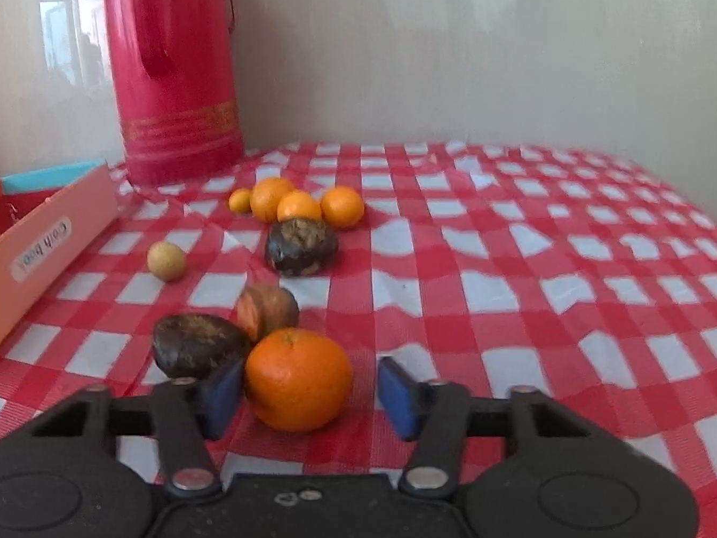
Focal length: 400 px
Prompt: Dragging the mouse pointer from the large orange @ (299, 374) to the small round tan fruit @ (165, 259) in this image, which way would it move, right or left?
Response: left

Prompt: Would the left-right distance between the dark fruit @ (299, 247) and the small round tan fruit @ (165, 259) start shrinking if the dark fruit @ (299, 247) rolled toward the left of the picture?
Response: yes

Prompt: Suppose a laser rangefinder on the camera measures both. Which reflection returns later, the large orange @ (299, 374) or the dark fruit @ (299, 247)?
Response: the dark fruit

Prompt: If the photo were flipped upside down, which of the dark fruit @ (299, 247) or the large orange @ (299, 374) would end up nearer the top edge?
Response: the large orange

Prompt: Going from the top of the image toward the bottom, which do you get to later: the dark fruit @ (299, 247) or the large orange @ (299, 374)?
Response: the large orange

